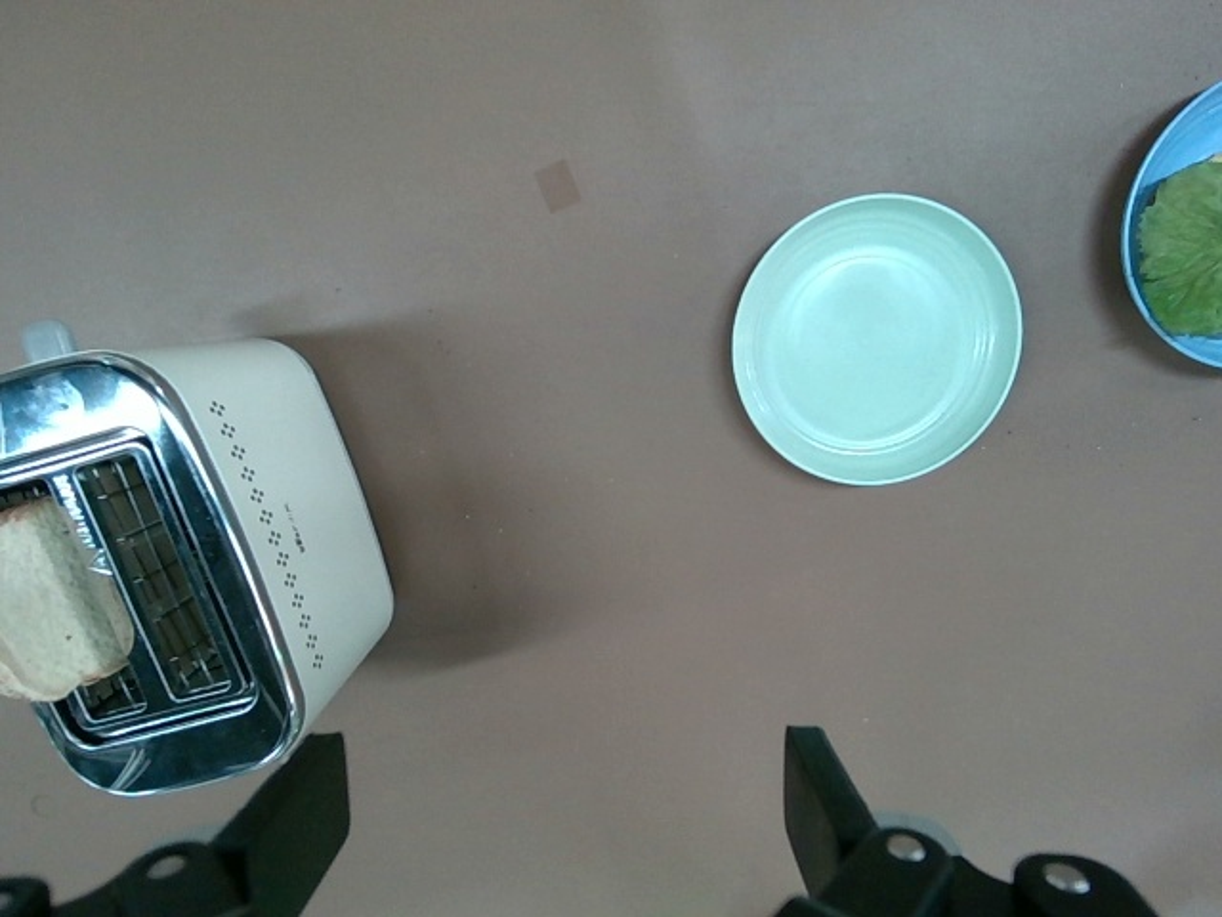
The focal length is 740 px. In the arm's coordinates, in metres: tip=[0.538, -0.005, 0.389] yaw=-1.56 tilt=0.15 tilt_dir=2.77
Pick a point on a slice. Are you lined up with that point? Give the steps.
Slice: at (65, 621)
Going straight down, the gripper lands at: (631, 432)
Offset right in the picture ≈ -0.297 m
Offset up in the picture ≈ -0.066 m
Picture right, in the arm's axes = (cos(yaw), sin(yaw)) = (cos(-1.56), sin(-1.56)) = (0.011, -1.000)
Picture up, in the arm's axes = (-sin(yaw), cos(yaw)) = (1.000, 0.011)
Move = offset right · picture right + offset up · picture up = -0.297 · (0.011, -1.000) + (-0.066) · (1.000, 0.011) = (-0.069, 0.296) m
New position = tip + move = (0.538, -0.005) + (-0.069, 0.296) = (0.469, 0.291) m
Length of the move = √((-0.069)² + 0.296²) = 0.304 m
Lined up (within 0.02 m)? 0.304 ≥ 0.02, so no
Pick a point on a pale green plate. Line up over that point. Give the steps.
Pale green plate: at (881, 316)
Going straight down, the gripper lands at: (631, 432)
Offset right in the picture ≈ 0.177 m
Offset up in the picture ≈ 0.082 m
Picture right, in the arm's axes = (cos(yaw), sin(yaw)) = (cos(-1.56), sin(-1.56)) = (0.011, -1.000)
Picture up, in the arm's axes = (-sin(yaw), cos(yaw)) = (1.000, 0.011)
Move = offset right · picture right + offset up · picture up = 0.177 · (0.011, -1.000) + 0.082 · (1.000, 0.011) = (0.084, -0.176) m
New position = tip + move = (0.538, -0.005) + (0.084, -0.176) = (0.622, -0.181) m
Length of the move = √(0.084² + (-0.176)²) = 0.195 m
Lined up before moving (within 0.02 m)? 0.195 ≥ 0.02, so no
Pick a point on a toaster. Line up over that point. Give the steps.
Toaster: at (197, 467)
Going straight down, the gripper lands at: (631, 432)
Offset right in the picture ≈ -0.219 m
Offset up in the picture ≈ 0.015 m, after correcting for the viewing angle (in raw pixels, the point is below the landing spot)
Picture right, in the arm's axes = (cos(yaw), sin(yaw)) = (cos(-1.56), sin(-1.56)) = (0.011, -1.000)
Picture up, in the arm's axes = (-sin(yaw), cos(yaw)) = (1.000, 0.011)
Move = offset right · picture right + offset up · picture up = -0.219 · (0.011, -1.000) + 0.015 · (1.000, 0.011) = (0.013, 0.219) m
New position = tip + move = (0.538, -0.005) + (0.013, 0.219) = (0.551, 0.214) m
Length of the move = √(0.013² + 0.219²) = 0.219 m
Lined up before moving (within 0.02 m)? 0.219 ≥ 0.02, so no
